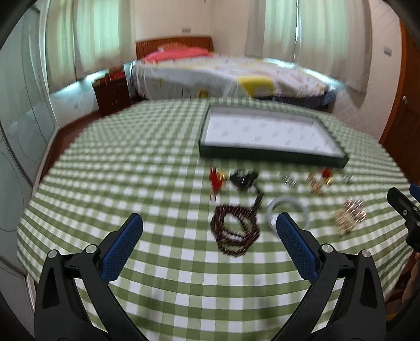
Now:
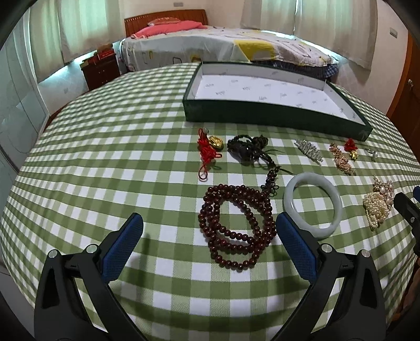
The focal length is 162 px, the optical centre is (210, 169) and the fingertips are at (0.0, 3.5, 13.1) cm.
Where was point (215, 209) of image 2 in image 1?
[220, 219]
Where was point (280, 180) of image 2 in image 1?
[265, 201]
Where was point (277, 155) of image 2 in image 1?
[264, 183]
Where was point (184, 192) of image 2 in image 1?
[200, 209]
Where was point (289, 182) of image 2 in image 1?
[270, 203]
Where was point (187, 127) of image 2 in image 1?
[201, 161]
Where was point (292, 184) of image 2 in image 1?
[272, 205]
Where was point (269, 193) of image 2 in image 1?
[256, 211]
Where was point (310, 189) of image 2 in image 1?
[286, 207]
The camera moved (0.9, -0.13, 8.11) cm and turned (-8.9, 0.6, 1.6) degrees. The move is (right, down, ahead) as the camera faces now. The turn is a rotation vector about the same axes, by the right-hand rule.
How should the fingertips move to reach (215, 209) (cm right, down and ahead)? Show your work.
In image 1: (220, 219)
Lens distortion: too large to triangulate
Depth ≈ 13.3 cm
Right of the camera = (x - centre x) × depth / focal length = (215 - 210) × 13.3 / 162 = 0.4 cm
Down from the camera = (y - centre y) × depth / focal length = (209 - 169) × 13.3 / 162 = 3.3 cm
From the fingertips = (right, down, depth) - fingertips = (0.4, 3.3, 13.3) - (0.0, 3.5, 13.1) = (0.4, -0.2, 0.2) cm
Between the fingers? yes
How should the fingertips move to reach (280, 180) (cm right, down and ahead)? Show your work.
In image 1: (265, 201)
Lens distortion: too large to triangulate
Depth ≈ 15.4 cm
Right of the camera ≈ 7.2 cm
Down from the camera ≈ 1.1 cm
From the fingertips = (right, down, depth) - fingertips = (7.2, 1.1, 15.4) - (0.0, 3.5, 13.1) = (7.2, -2.4, 2.3) cm
Between the fingers? no
